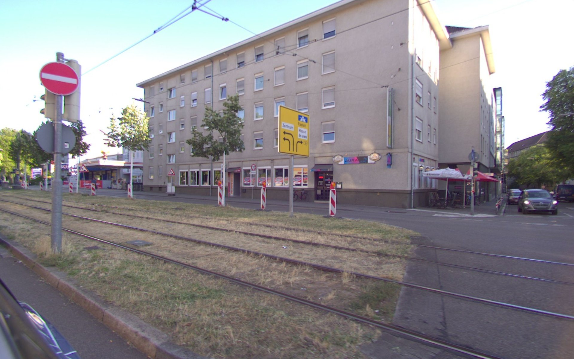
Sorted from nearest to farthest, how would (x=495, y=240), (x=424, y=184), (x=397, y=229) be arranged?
1. (x=495, y=240)
2. (x=397, y=229)
3. (x=424, y=184)

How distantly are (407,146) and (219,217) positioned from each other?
44.6ft

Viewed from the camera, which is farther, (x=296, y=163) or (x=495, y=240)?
(x=296, y=163)

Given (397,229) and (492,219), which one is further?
(492,219)

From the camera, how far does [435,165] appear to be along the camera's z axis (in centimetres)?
2678

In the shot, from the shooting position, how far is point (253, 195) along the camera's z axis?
28210 millimetres

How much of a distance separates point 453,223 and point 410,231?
5.46 metres

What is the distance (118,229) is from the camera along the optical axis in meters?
9.49

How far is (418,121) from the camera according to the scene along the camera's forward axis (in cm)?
2215

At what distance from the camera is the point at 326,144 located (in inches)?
928

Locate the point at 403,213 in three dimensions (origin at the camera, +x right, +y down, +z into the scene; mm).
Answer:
(7311, 2059, 18064)

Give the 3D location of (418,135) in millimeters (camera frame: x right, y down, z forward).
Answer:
(10470, -3222, 22969)

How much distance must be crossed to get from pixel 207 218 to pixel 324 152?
1336 centimetres

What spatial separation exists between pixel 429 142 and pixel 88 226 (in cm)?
2400

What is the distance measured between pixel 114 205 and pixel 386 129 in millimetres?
18831

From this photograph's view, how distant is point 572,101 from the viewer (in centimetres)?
4350

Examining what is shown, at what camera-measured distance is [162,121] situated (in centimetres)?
3831

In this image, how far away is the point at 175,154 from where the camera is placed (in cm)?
3651

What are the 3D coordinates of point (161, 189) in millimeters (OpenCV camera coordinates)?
(-15627, 1413, 38453)

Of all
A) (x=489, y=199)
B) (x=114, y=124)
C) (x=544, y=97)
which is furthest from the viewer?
(x=544, y=97)

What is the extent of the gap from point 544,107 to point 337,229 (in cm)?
5301

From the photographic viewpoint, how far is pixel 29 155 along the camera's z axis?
1589 inches

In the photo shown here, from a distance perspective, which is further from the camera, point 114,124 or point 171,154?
point 171,154
